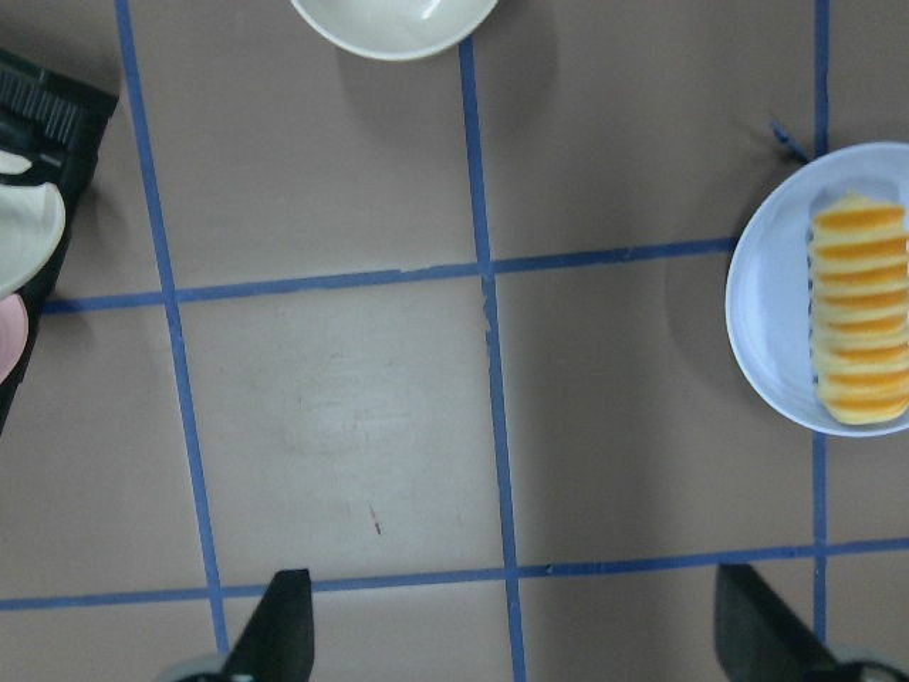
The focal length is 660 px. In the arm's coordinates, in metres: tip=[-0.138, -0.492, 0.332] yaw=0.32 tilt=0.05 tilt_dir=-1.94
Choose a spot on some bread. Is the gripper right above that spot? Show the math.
Bread: at (857, 249)
Where the gripper would land: (492, 351)
Offset right in the picture ≈ 0.242 m
Offset up in the picture ≈ 0.070 m
Picture right, in the arm's axes = (cos(yaw), sin(yaw)) = (cos(0.32), sin(0.32)) = (0.949, 0.315)
Picture up, in the arm's axes = (-sin(yaw), cos(yaw)) = (-0.315, 0.949)
Move = offset right * picture right + offset up * picture up = 0.242 * (0.949, 0.315) + 0.070 * (-0.315, 0.949) = (0.208, 0.143) m
New position = tip + move = (-0.138, -0.492) + (0.208, 0.143) = (0.070, -0.349) m
Length of the move = sqrt(0.208^2 + 0.143^2) = 0.252 m
Lined up (within 0.02 m)? 0.252 >= 0.02, so no
